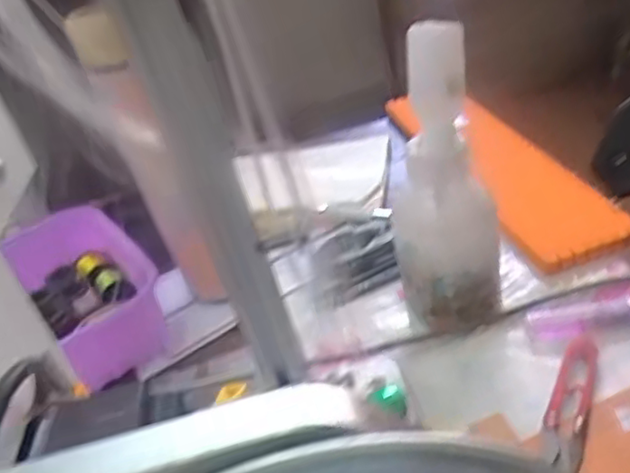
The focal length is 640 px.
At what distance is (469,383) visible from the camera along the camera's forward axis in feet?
1.240

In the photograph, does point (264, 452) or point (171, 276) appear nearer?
point (264, 452)

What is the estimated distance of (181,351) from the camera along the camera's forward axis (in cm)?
47.4

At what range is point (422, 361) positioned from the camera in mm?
400

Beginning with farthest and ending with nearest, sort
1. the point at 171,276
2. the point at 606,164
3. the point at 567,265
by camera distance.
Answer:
the point at 171,276
the point at 567,265
the point at 606,164

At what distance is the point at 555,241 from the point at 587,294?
24.2 centimetres

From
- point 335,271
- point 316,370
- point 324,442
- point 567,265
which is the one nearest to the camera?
point 324,442

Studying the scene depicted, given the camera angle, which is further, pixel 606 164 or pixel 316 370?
pixel 316 370

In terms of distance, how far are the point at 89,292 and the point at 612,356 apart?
0.379m

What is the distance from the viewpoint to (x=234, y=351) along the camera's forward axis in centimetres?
46.4

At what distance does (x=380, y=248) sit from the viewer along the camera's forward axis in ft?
1.625

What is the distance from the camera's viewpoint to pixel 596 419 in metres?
0.336

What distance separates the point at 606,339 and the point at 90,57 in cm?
36.6

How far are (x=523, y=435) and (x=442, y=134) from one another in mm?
177

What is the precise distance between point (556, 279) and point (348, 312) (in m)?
0.149

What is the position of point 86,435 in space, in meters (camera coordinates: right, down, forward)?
(-0.086, 0.075, 0.252)

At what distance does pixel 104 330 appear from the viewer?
43.2 cm

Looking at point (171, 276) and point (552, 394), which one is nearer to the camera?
point (552, 394)

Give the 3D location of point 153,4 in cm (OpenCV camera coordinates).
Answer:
(-8.8, -12.7, 36.5)

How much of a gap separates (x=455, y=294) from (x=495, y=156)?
0.608 ft

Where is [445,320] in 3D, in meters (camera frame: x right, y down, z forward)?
(0.087, 0.056, 0.424)

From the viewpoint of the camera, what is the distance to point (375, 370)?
1.267ft

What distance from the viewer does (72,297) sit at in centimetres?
50.6
